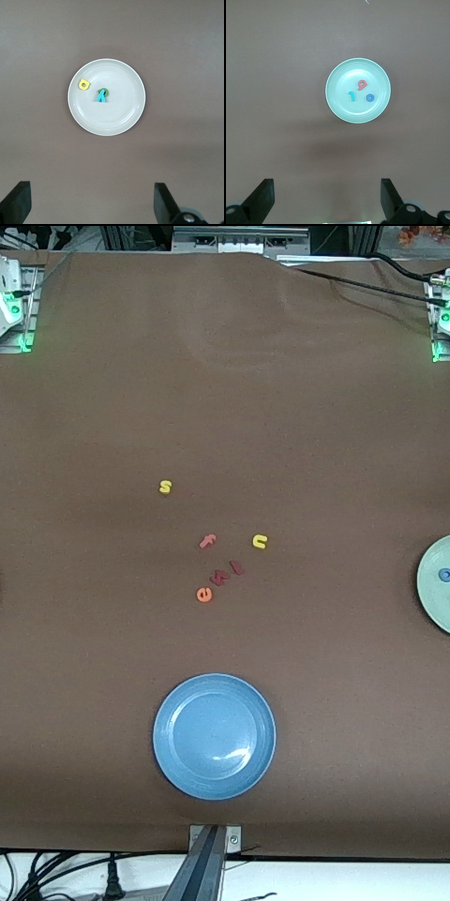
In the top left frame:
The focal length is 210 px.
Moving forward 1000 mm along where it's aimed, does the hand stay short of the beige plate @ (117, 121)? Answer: no
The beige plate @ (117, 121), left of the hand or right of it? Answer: right
